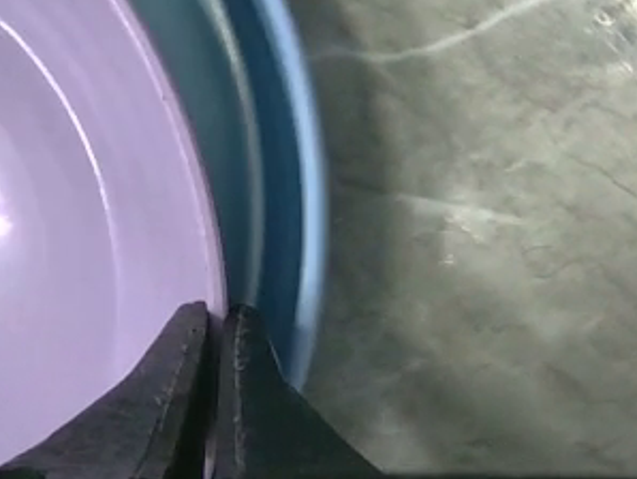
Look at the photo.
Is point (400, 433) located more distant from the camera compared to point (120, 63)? yep
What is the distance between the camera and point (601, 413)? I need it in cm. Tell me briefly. Relative to the camera, point (601, 413) sits at a depth of 15.4 centimeters.
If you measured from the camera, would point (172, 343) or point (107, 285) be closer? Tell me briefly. From the camera's viewpoint, the closer of point (172, 343) and point (107, 285) is point (172, 343).
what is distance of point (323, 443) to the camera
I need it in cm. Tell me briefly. In camera coordinates, point (323, 443) has a depth of 8.7 centimeters.
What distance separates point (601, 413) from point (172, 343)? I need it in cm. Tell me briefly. From point (601, 413) to point (172, 343) it is 8.0 centimeters.
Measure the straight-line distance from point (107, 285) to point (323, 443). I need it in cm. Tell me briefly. The Euclidean distance from point (107, 285) to point (323, 443) measures 9.1 centimeters.
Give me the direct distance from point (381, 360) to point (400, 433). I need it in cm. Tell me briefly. Going straight from point (381, 360) to point (400, 433) covers 1.5 centimeters.
